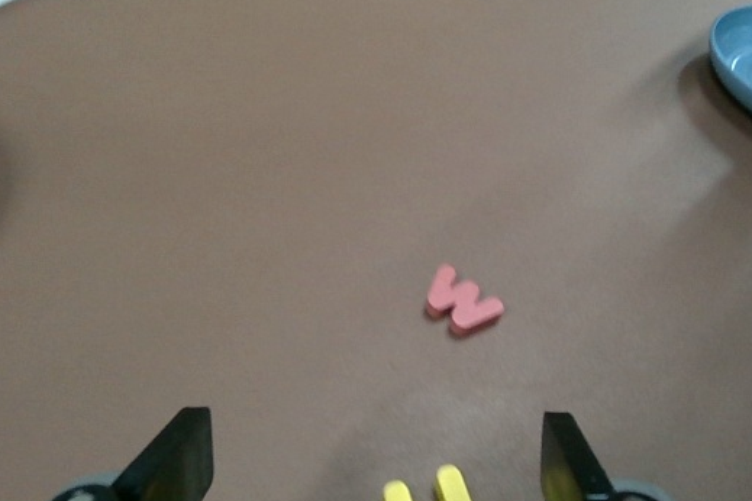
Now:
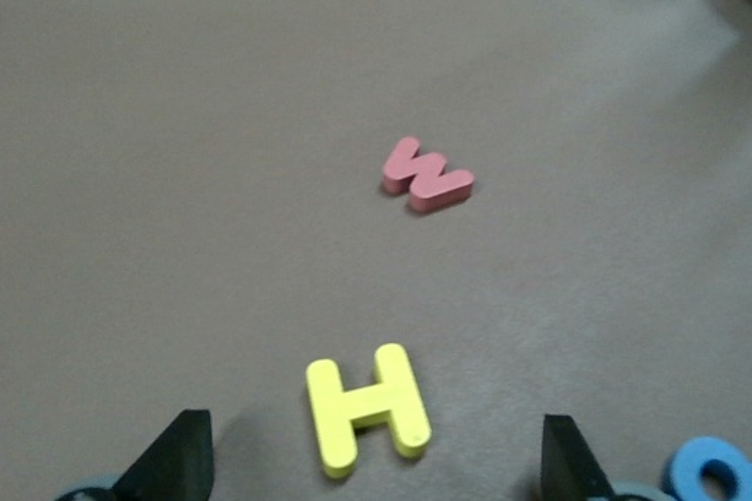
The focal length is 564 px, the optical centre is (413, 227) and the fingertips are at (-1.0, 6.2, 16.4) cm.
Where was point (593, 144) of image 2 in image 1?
[604, 268]
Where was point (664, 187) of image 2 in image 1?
[666, 311]
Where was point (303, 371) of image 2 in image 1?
[380, 492]
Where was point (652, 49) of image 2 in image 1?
[646, 168]
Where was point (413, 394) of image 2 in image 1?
out of view
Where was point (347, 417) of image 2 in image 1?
out of view
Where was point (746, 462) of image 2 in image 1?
out of view
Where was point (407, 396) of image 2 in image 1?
out of view
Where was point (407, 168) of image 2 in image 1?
[447, 296]
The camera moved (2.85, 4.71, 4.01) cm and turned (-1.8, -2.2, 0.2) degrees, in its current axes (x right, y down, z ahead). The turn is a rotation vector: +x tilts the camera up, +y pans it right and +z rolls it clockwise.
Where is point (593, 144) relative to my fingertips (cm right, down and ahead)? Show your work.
Same point in image 1: (604, 268)
Lens distortion: small
Corrected for the turn = (604, 268) rotated by (1.8, 2.2, -0.2) degrees = (628, 250)
Disparity in y = 250 - 144 = 106 px
Pixels from centre = 250 - 227 = 23 px
Depth = (focal length * move down - pixels from centre * move ahead) / disparity = (564 * 4.71 - 23 * 4.01) / 106 = (2656.44 - 92.23) / 106 = 2564.21 / 106 = 24.2 cm
Right of the camera = (x - centre x) * depth / focal length = (593 - 413) * 24.2 / 564 = 7.7 cm
Down from the camera = (y - centre y) * depth / focal length = (144 - 227) * 24.2 / 564 = -3.6 cm
Offset = (right, down, depth) - fingertips = (7.7, -3.6, 24.2) - (-1.0, 6.2, 16.4) = (8.7, -9.8, 7.8) cm
Between the fingers? no
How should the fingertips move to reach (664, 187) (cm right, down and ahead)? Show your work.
Same point in image 1: (666, 311)
Lens distortion: small
Corrected for the turn = (666, 311) rotated by (1.8, 2.2, -0.2) degrees = (692, 293)
Disparity in y = 293 - 187 = 106 px
Pixels from centre = 293 - 227 = 66 px
Depth = (focal length * move down - pixels from centre * move ahead) / disparity = (564 * 4.71 - 66 * 4.01) / 106 = (2656.44 - 264.66) / 106 = 2391.78 / 106 = 22.6 cm
Right of the camera = (x - centre x) * depth / focal length = (664 - 413) * 22.6 / 564 = 10.1 cm
Down from the camera = (y - centre y) * depth / focal length = (187 - 227) * 22.6 / 564 = -1.6 cm
Offset = (right, down, depth) - fingertips = (10.1, -1.6, 22.6) - (-1.0, 6.2, 16.4) = (11.1, -7.8, 6.2) cm
Between the fingers? no
